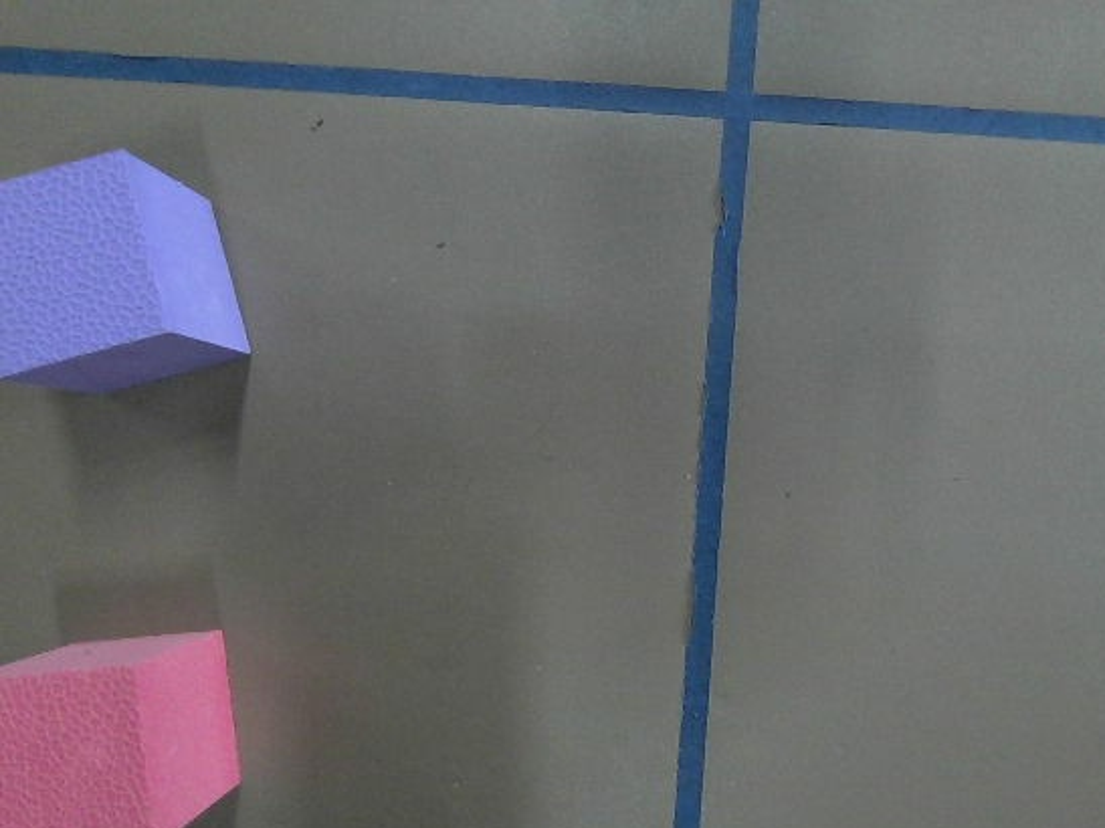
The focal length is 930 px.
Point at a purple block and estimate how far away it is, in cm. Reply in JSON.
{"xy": [118, 301], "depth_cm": 29.9}
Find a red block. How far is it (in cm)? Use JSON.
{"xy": [118, 748], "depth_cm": 29.8}
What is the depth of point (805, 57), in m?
0.353
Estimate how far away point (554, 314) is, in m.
0.356
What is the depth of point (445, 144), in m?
0.354
